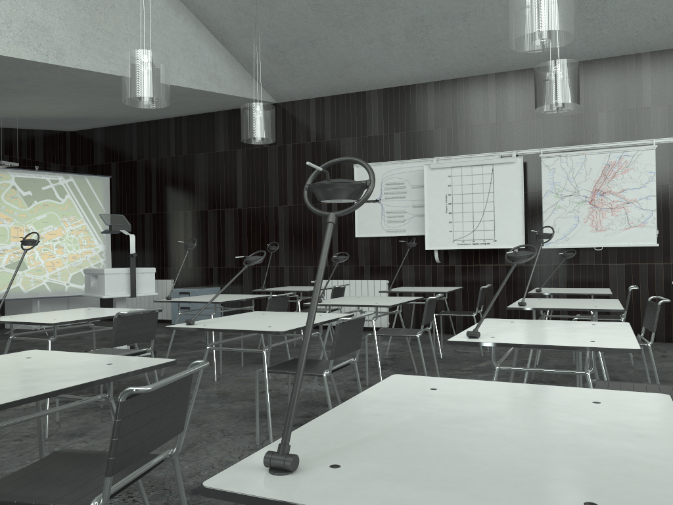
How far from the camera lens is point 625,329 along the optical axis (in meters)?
2.61

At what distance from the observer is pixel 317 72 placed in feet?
25.0

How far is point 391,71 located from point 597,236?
126 inches

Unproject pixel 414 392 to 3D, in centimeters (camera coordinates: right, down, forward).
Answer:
(20, 35, 146)

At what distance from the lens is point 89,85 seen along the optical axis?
19.8 feet

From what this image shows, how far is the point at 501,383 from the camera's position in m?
1.55

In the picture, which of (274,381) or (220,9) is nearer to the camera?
(274,381)

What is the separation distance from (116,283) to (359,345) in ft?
10.7

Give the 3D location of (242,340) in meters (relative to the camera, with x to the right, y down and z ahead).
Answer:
(-0.87, 0.81, 5.36)

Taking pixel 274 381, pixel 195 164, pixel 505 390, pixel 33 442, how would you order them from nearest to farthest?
pixel 505 390
pixel 33 442
pixel 274 381
pixel 195 164

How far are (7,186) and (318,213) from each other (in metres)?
8.14

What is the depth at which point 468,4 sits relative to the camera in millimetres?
6175

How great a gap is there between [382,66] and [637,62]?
2937mm

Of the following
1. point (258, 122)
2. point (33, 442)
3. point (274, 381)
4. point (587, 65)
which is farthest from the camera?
point (587, 65)

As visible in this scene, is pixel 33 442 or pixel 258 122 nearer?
pixel 33 442

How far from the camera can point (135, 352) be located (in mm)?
3671

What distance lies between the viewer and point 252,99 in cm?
793

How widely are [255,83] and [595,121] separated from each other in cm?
435

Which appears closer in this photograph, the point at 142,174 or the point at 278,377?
the point at 278,377

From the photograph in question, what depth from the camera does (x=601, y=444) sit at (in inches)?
41.0

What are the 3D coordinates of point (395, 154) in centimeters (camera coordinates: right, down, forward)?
(79, -129, 771)

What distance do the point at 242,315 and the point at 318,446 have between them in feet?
8.35

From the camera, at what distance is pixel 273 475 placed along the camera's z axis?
3.02 ft
